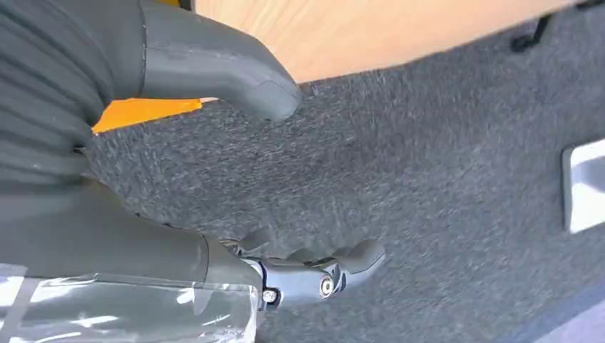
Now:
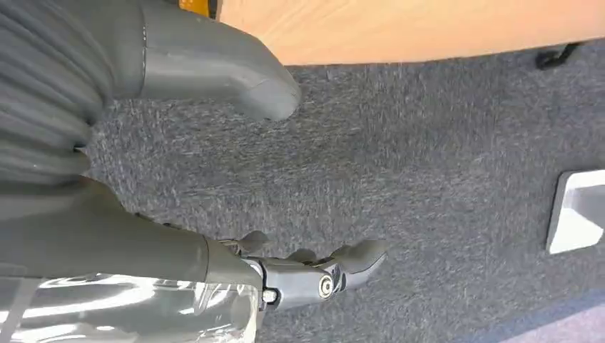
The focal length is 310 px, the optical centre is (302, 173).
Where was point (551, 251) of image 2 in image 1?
[573, 230]
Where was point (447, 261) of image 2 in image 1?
[468, 257]
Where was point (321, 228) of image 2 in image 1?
[334, 243]
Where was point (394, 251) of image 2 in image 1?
[411, 256]
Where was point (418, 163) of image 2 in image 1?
[418, 162]
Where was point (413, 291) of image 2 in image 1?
[440, 295]
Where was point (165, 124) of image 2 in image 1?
[162, 164]
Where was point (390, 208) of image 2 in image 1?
[399, 212]
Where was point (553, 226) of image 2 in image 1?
[568, 203]
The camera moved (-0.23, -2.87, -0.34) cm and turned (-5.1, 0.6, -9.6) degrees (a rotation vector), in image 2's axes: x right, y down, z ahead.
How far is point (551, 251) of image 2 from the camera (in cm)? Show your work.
Same point in image 1: (573, 230)
Lens distortion: small
With the camera's turn undone = (573, 230) rotated by (5.1, -0.6, 9.6) degrees = (552, 244)
Disparity in y = 244 - 251 = -7 px, too small to triangulate
Estimated depth ≈ 129.8 cm
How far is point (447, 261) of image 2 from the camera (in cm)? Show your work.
Same point in image 1: (468, 257)
Lens distortion: small
With the camera's turn undone = (468, 257) rotated by (5.1, -0.6, 9.6) degrees = (446, 253)
Disparity in y = 253 - 261 = -8 px, too small to triangulate
Estimated depth ≈ 115.5 cm
